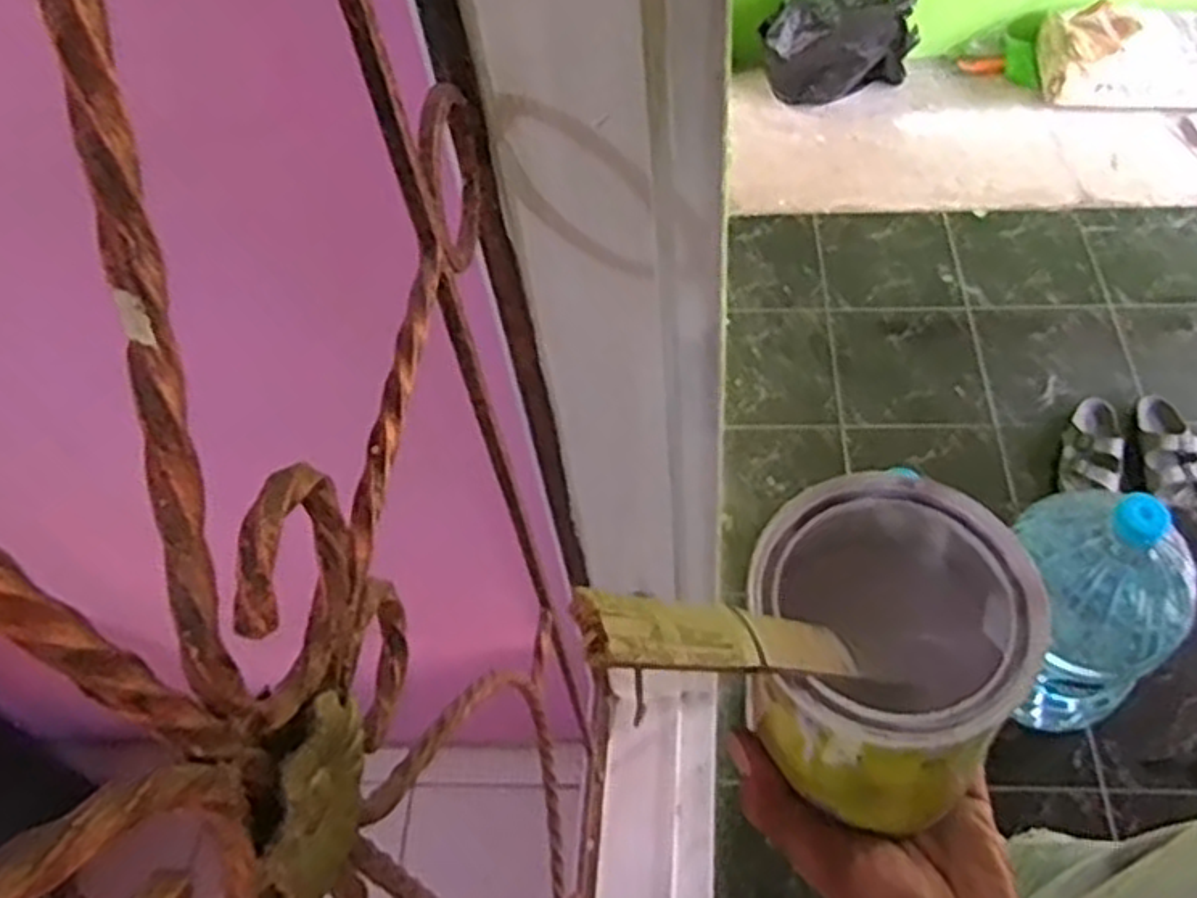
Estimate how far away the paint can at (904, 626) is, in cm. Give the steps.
Edge pixels: (898, 469), (898, 836)
True size ≈ 14.6 cm
Apparent size = 836 − 469 = 367 px
Focal length ≈ 970 px
Depth = focal length × true size / apparent size = 970 × 14.6 / 367 = 38.6 cm
